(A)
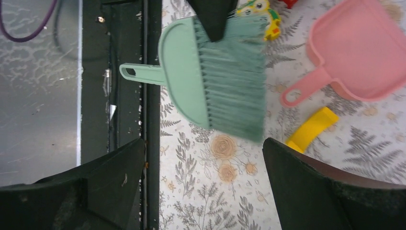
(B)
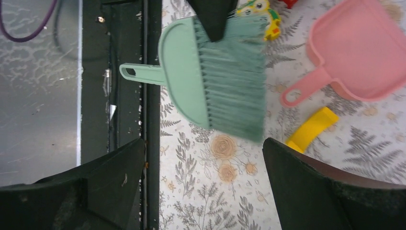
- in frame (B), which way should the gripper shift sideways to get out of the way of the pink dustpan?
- Left.
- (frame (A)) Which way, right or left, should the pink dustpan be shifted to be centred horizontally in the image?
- Left.
